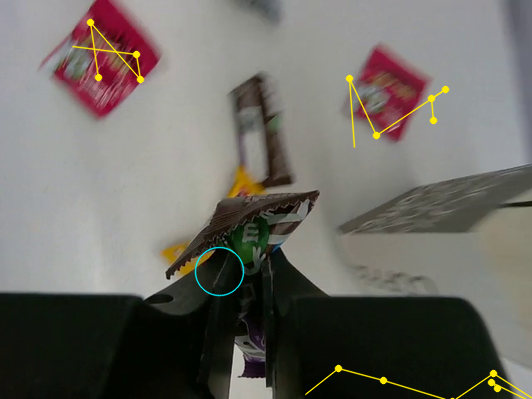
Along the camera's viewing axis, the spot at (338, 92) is 41 cm out.
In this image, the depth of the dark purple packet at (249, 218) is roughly 12 cm.
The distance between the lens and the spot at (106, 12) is 34 cm.
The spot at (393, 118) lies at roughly 42 cm from the camera.
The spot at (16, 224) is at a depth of 33 cm.
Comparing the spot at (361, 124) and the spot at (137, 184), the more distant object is the spot at (361, 124).
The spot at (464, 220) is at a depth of 21 cm.
